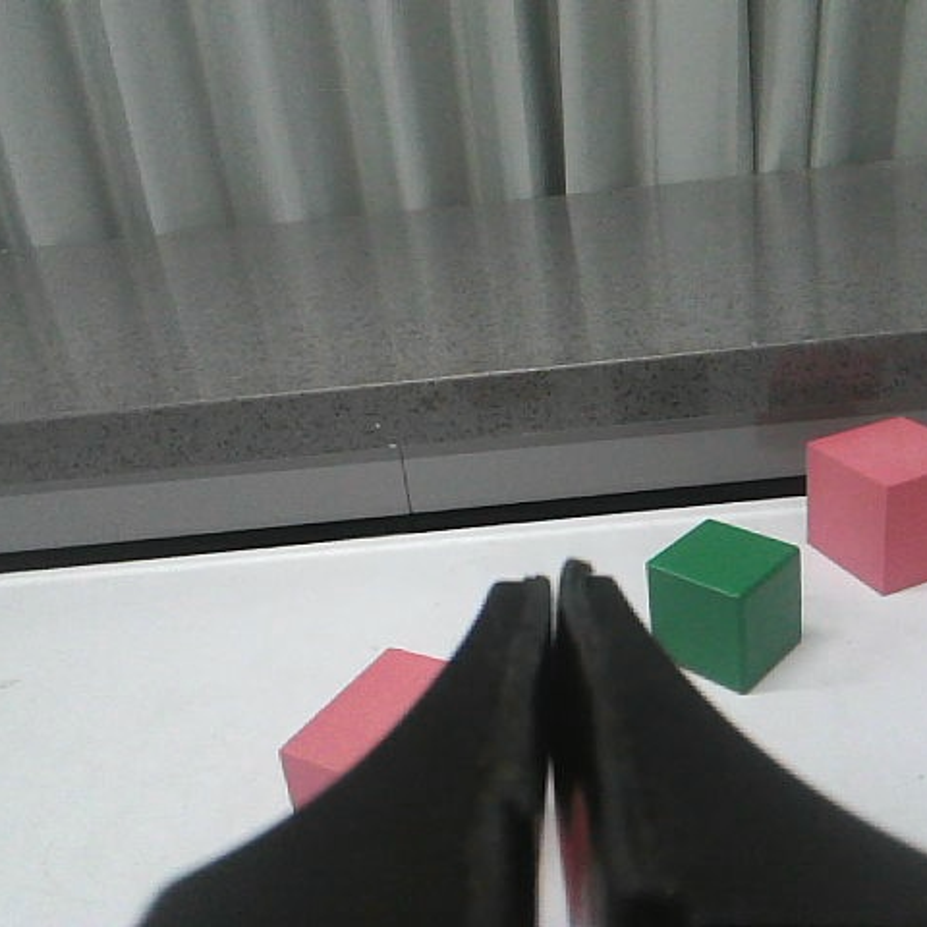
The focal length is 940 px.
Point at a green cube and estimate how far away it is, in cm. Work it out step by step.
Location: (725, 605)
Edges: (723, 524), (723, 684)
Apparent span = 684 − 524 = 160 px
True span ≈ 7.2 cm
Depth = focal length × true span ÷ apparent span = 940 × 7.2 ÷ 160 = 42.3 cm
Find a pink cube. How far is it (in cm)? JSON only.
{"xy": [360, 727], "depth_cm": 32.3}
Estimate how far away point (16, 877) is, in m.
0.355
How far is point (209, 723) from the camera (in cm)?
42.7
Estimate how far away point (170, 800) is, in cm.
38.6
